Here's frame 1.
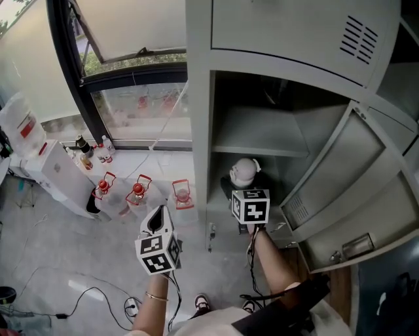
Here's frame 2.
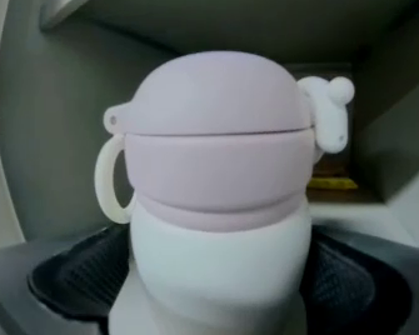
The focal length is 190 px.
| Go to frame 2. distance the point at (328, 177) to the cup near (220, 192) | 27.4 centimeters |
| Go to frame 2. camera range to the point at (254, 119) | 4.1 centimeters |
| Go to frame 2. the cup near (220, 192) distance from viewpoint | 4.4 centimeters |
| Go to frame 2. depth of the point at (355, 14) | 10.9 centimeters |
